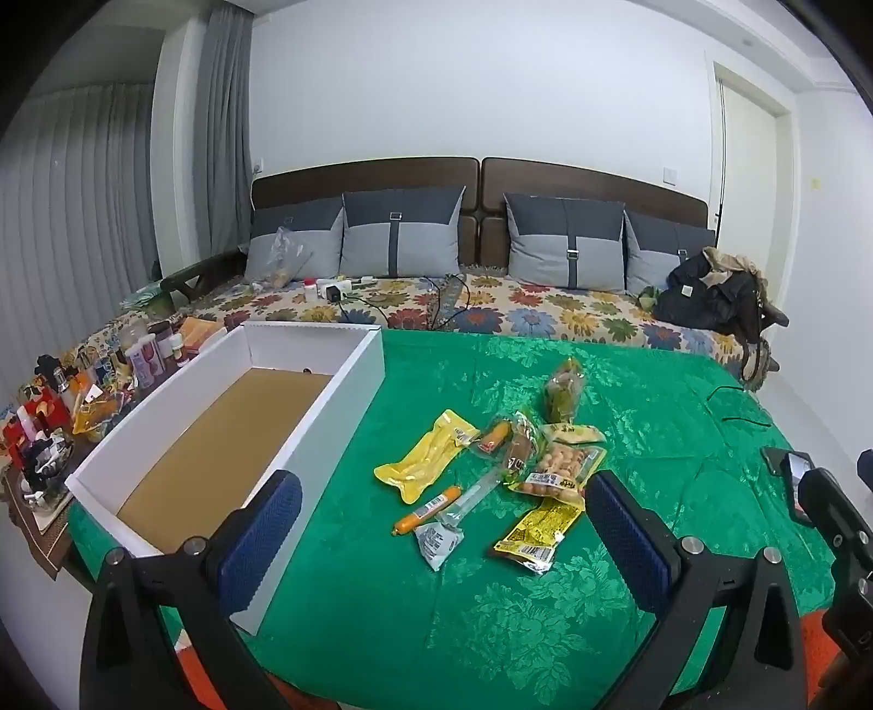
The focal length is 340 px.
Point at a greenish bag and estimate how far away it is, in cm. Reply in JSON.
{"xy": [565, 391], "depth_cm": 46.3}
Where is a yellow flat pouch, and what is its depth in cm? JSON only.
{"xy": [423, 456], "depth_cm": 41.8}
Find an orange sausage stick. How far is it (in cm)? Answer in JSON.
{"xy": [427, 509], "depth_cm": 35.2}
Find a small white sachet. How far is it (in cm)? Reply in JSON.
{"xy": [440, 544], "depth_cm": 31.3}
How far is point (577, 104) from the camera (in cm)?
117.5
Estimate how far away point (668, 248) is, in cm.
125.2
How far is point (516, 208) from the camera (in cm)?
134.3
